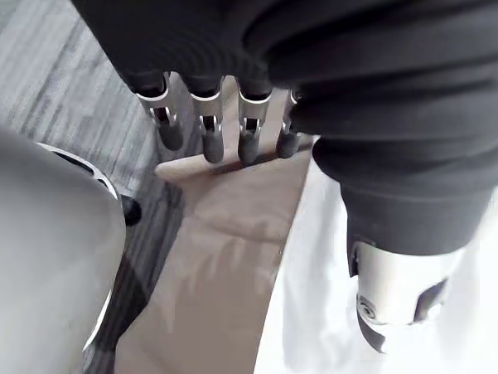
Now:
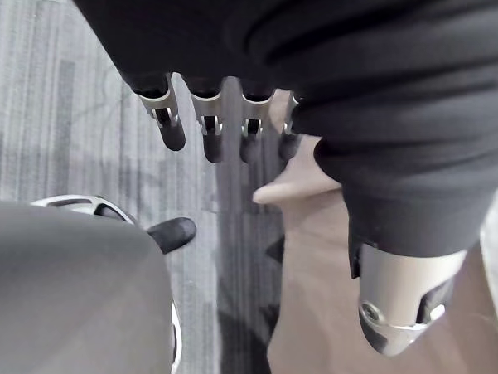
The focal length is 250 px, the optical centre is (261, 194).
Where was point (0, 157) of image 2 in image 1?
out of view
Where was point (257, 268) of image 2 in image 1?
[156, 260]
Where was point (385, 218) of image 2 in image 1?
on the gripper
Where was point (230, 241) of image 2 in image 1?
[136, 223]
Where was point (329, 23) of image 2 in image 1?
on the gripper
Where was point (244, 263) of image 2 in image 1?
[142, 250]
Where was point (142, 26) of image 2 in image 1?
on the gripper
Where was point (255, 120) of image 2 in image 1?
on the gripper
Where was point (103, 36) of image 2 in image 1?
on the gripper
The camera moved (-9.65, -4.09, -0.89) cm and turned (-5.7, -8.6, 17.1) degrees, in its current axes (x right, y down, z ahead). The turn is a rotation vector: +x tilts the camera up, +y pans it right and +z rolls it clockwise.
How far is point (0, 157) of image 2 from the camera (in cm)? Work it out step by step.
Same point in image 1: out of view, so can't triangulate
Depth by eye ≈ 50.7 cm
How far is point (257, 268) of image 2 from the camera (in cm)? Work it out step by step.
Same point in image 1: (156, 260)
Lens distortion: small
Corrected for the turn = (156, 260) rotated by (5.7, 8.6, -17.1) degrees = (218, 253)
Parallax in x = 218 − 257 = -39 px
Pixels from centre = 218 − 261 = -43 px
Depth = (focal length × move right − pixels from centre × move ahead) / parallax = (250 × (-9.65) − (-43) × (-0.89)) / (-39) = (-2412.5 − 38.27) / (-39) = -2450.77 / (-39) = 62.8 cm
